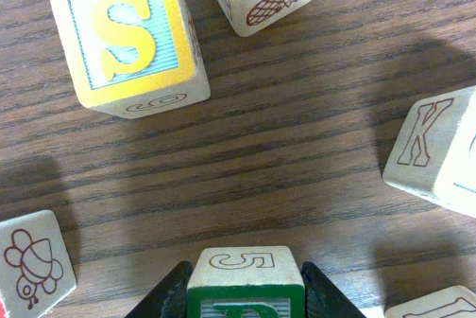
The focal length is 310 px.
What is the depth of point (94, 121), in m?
0.10
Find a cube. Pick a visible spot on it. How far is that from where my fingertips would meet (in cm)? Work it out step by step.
Where the fingertips would meet: at (239, 279), depth ≈ 9.5 cm
Cube: at (246, 296), depth ≈ 7.4 cm
Forward = object depth − fingertip depth = 7.4 − 9.5 = -2.1 cm
Right of the fingertips ≈ 0.2 cm
Down from the fingertips ≈ -0.3 cm
Total distance = √(forward² + right² + down²) = √((-2.1)² + 0.2² + (-0.3)²) = 2.1 cm
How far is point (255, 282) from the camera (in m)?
0.07
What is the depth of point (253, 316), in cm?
7.4
